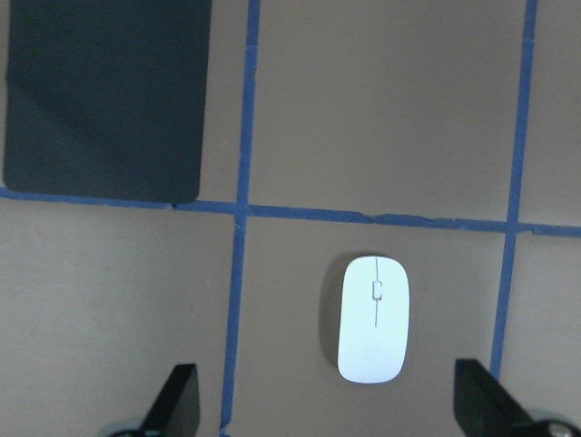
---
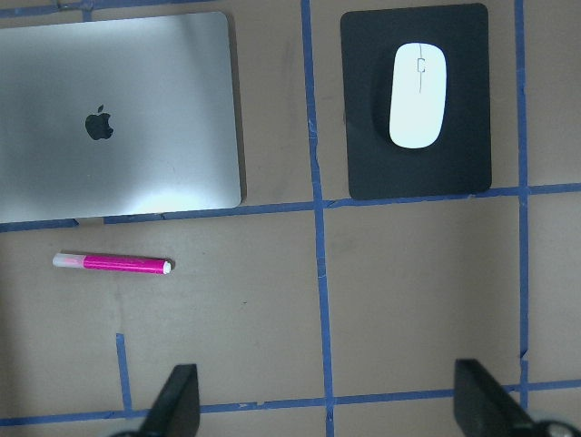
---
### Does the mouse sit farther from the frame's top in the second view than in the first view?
no

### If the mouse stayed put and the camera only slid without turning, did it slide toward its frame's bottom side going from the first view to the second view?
yes

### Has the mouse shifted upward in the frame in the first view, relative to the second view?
no

